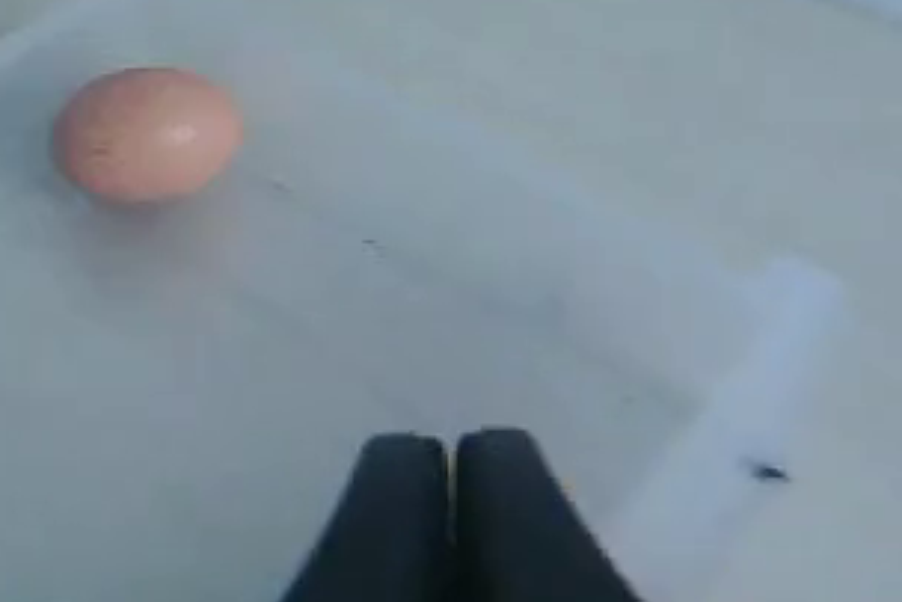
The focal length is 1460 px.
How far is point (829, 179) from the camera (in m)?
0.50
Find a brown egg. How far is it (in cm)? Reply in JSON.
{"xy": [140, 134], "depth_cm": 43.3}
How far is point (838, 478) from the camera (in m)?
0.40
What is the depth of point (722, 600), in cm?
37.3
